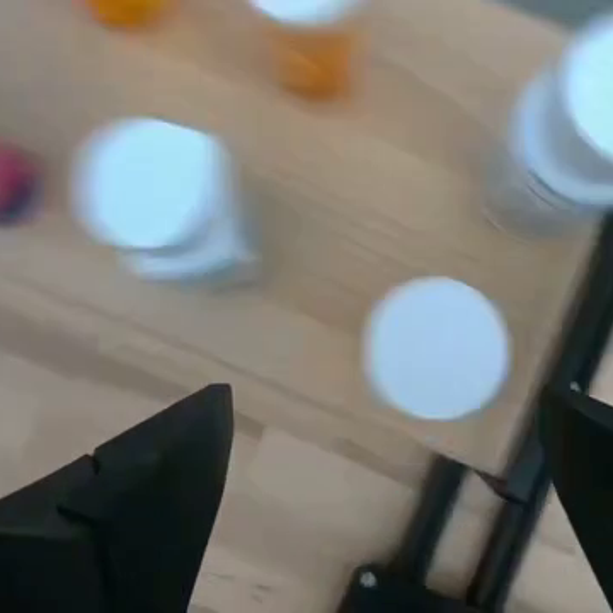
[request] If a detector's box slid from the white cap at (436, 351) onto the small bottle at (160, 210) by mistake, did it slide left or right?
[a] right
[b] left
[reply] b
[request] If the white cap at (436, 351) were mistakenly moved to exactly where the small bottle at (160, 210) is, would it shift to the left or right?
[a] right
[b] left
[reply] b
